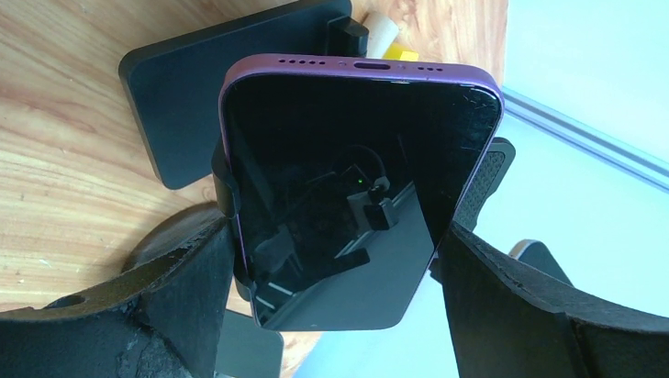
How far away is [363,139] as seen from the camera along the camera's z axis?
0.360 ft

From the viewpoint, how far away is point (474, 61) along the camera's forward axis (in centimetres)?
48.3

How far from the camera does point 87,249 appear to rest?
8.06 inches

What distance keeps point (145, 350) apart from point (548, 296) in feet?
0.265

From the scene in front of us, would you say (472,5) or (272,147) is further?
(472,5)

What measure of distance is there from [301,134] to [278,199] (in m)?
0.025

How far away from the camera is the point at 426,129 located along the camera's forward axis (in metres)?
0.108

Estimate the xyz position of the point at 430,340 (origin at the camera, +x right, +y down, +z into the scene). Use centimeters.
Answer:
(15.3, 24.1, 63.0)

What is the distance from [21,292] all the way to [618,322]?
0.234 metres

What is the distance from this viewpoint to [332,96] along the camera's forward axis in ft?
0.330

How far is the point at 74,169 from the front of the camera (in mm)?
176

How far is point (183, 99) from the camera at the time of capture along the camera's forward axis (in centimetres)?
17.6

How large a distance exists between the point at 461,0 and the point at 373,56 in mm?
158

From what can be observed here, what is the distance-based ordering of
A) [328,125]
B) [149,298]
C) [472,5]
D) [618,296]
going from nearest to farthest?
[149,298] < [328,125] < [472,5] < [618,296]

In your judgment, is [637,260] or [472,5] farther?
[637,260]

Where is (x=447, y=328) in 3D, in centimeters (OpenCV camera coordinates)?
(17.8, 22.1, 62.6)

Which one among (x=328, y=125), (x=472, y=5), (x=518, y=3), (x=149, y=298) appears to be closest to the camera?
(x=149, y=298)

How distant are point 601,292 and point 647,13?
0.387 m

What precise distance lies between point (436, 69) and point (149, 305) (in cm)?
8.7

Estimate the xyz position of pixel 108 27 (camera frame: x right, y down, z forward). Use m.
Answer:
(-0.088, -0.063, 0.154)

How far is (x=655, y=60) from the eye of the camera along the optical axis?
405mm

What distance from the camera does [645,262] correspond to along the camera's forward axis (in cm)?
55.5
